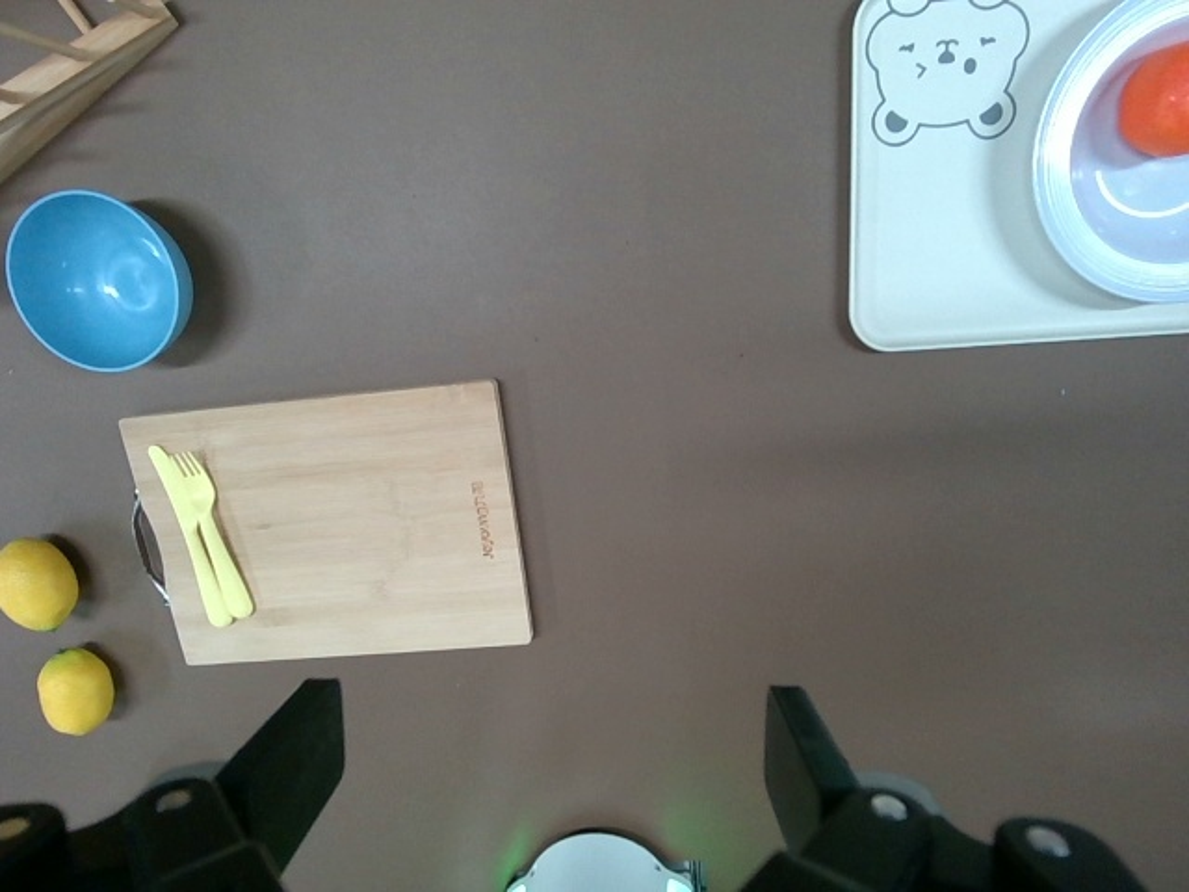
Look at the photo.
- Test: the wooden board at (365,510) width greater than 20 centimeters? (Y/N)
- Y
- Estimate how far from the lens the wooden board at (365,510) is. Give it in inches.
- 24.6 inches or so.
